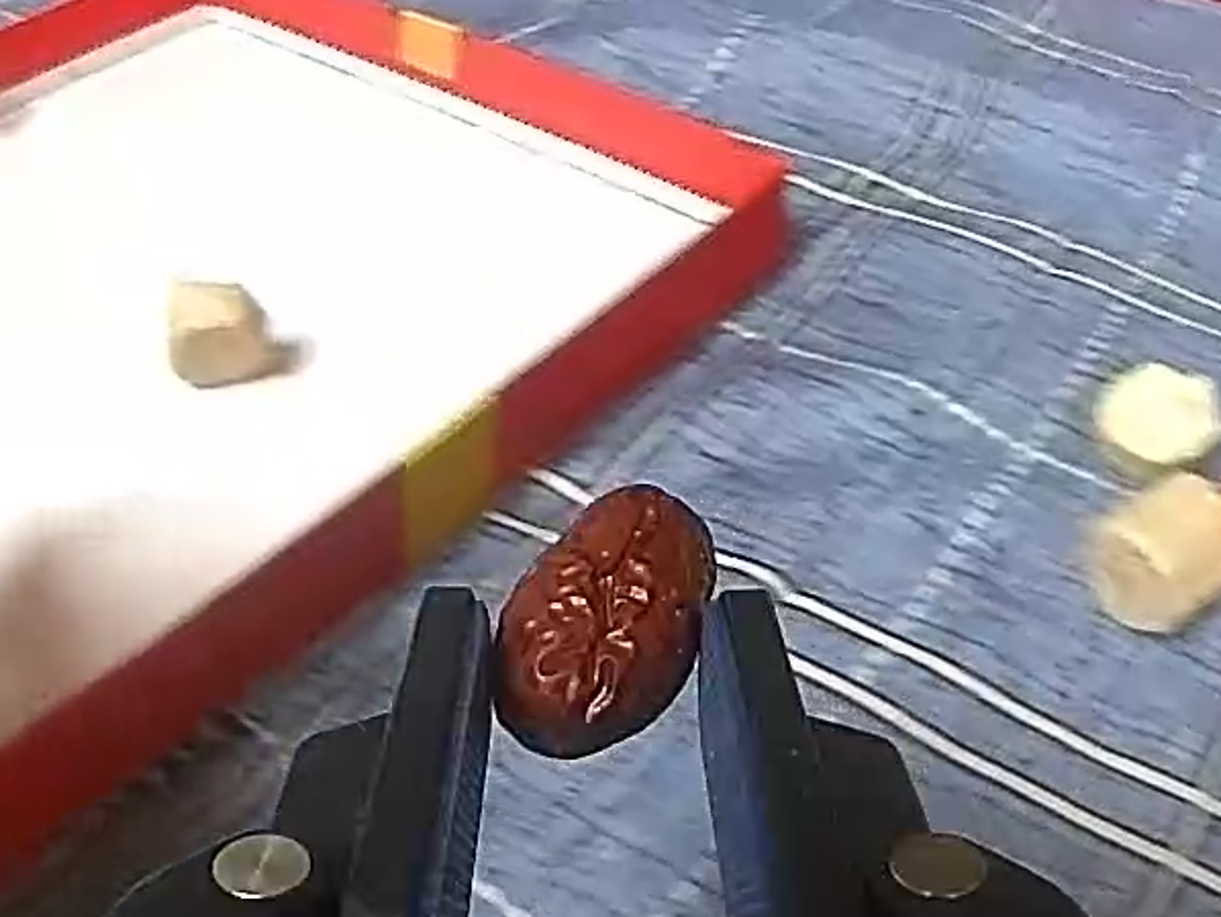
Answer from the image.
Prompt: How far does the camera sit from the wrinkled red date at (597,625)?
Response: 0.114 m

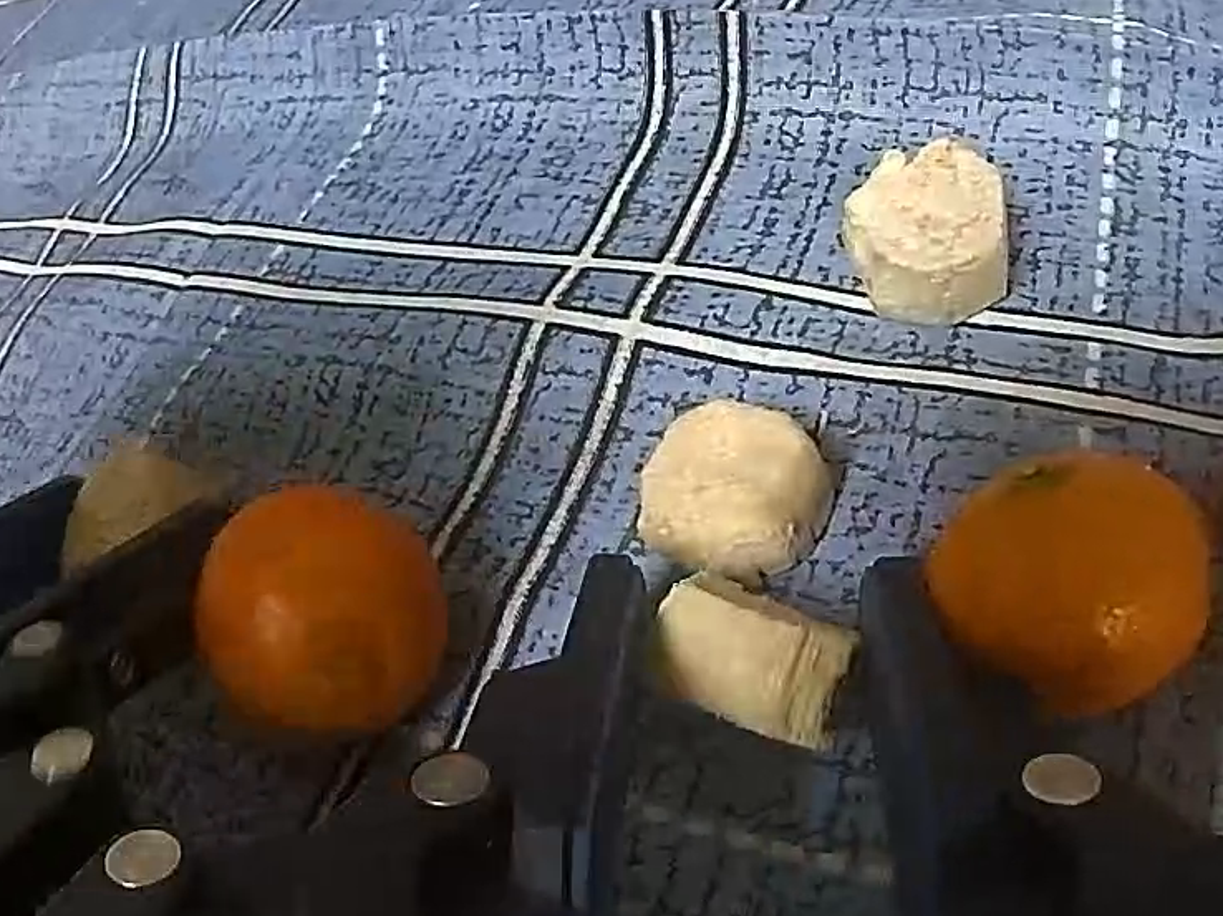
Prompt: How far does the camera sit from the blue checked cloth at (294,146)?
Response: 0.213 m

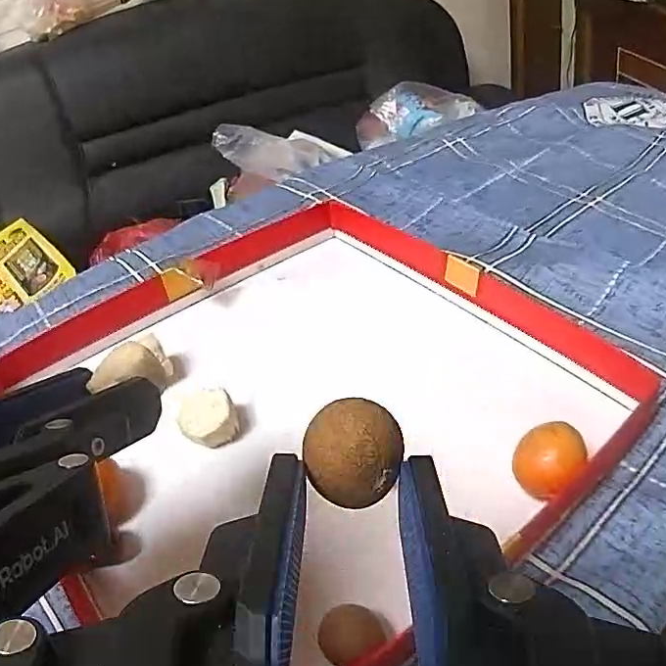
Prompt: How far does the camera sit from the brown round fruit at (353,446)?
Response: 0.115 m

